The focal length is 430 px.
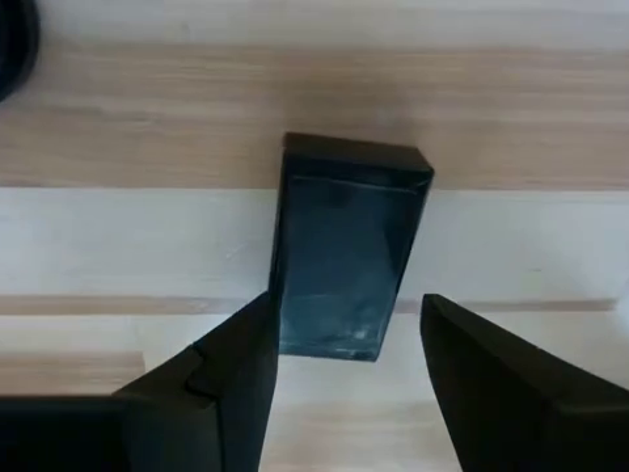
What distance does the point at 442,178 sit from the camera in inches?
4.46

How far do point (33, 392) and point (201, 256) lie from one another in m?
0.089

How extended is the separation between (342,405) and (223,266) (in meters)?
0.077

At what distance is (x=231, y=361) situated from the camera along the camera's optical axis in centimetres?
6.9

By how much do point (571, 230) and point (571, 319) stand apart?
3.7 centimetres

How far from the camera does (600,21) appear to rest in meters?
0.094

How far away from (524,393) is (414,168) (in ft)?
0.171

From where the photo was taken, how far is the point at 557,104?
104 millimetres

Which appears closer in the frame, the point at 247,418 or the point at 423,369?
the point at 247,418

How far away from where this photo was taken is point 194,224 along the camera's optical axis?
11.7cm

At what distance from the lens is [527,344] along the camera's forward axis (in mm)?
76

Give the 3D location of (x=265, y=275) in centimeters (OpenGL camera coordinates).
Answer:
(-1.5, -1.2, -12.8)

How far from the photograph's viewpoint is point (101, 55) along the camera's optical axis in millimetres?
93

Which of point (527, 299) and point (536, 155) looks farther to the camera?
point (527, 299)

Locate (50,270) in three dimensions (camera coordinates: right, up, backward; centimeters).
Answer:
(-7.7, -1.0, -12.3)

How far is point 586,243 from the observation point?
0.127 meters

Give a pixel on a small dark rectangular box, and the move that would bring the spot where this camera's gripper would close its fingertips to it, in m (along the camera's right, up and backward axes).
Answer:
[349, 243], offset (-0.001, 0.017, 0.006)
